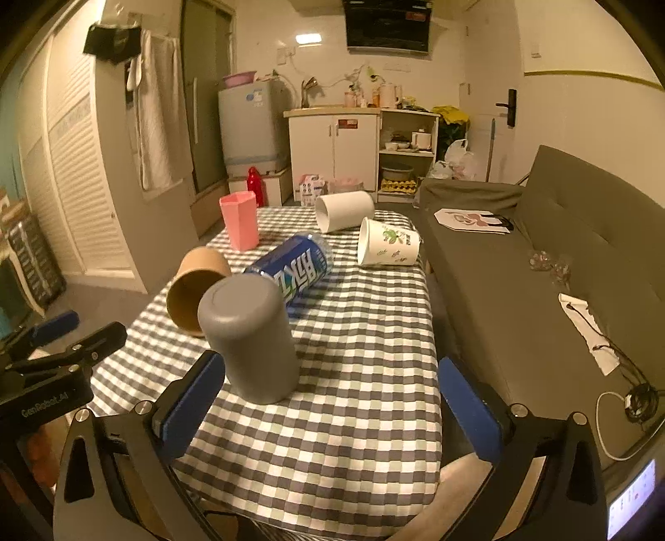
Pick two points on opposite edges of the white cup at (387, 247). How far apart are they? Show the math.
Real span ≈ 5.7 cm
Edges: (385, 264), (391, 225)
Span in the image = sqrt((391 - 385)^2 + (264 - 225)^2) = 39 px
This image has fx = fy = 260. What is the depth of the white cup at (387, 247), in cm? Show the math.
Depth = focal length * real span / span in the image = 260 * 5.7 / 39 = 38.0 cm
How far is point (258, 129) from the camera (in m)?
1.686
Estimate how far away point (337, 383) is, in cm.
22.8
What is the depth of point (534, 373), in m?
0.404
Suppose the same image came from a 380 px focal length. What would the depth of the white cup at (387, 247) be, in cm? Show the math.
Depth = focal length * real span / span in the image = 380 * 5.7 / 39 = 55.5 cm
